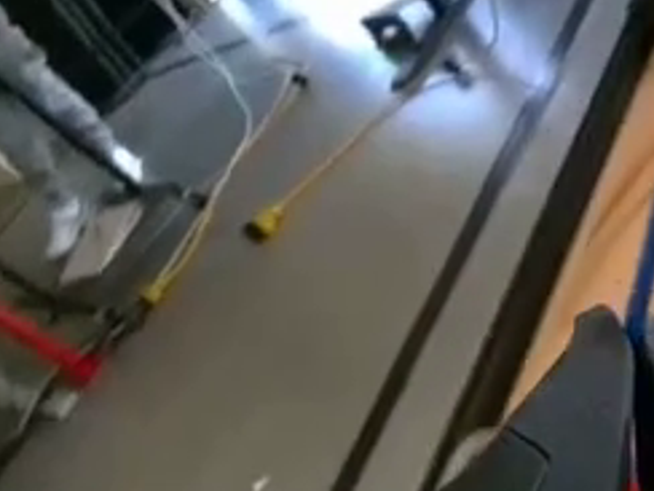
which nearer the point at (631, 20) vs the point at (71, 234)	point at (631, 20)
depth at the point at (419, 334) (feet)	6.7
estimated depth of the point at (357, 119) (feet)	10.4
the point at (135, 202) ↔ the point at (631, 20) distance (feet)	10.6
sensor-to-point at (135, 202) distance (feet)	12.2
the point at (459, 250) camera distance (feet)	7.1
